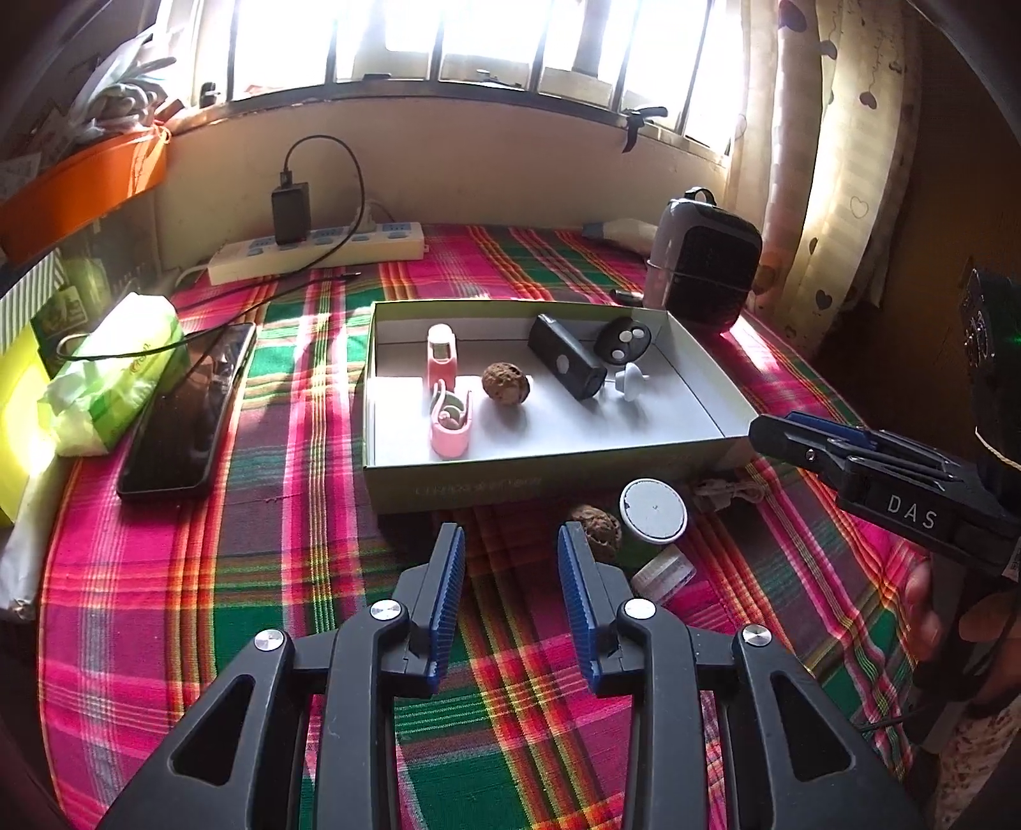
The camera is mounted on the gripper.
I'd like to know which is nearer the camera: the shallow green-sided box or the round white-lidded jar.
The round white-lidded jar.
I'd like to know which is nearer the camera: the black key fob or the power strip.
The black key fob.
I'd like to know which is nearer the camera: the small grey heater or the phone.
The phone.
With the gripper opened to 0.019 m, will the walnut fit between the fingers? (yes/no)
No.
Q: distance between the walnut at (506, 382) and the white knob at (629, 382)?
0.085 m.
